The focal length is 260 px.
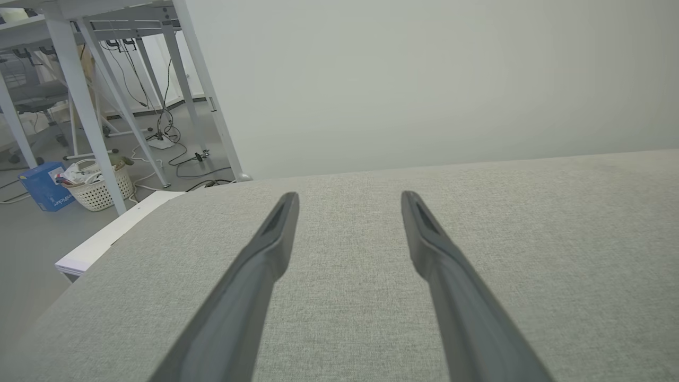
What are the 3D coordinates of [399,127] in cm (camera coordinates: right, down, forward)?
(14.1, -12.7, 60.0)

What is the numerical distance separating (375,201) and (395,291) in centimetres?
13.4

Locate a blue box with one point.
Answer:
(45, 185)

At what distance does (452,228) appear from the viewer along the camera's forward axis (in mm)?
273

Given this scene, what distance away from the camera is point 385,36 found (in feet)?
1.65

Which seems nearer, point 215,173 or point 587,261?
point 587,261

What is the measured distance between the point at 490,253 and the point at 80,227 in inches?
60.04

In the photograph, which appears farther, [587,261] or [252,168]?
[252,168]

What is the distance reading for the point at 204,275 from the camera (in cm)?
26.3

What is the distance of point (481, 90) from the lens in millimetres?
535

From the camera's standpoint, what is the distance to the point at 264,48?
540 mm

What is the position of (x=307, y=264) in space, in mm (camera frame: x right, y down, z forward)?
(-31, 82, 258)

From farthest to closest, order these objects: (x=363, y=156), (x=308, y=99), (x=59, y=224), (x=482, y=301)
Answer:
1. (x=59, y=224)
2. (x=363, y=156)
3. (x=308, y=99)
4. (x=482, y=301)

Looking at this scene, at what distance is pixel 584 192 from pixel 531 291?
0.612 feet

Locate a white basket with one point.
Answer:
(98,185)

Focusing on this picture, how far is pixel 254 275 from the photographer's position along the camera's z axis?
6.9 cm

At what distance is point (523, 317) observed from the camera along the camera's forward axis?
0.19 meters

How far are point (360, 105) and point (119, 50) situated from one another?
2298 millimetres

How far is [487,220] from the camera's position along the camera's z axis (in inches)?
10.89
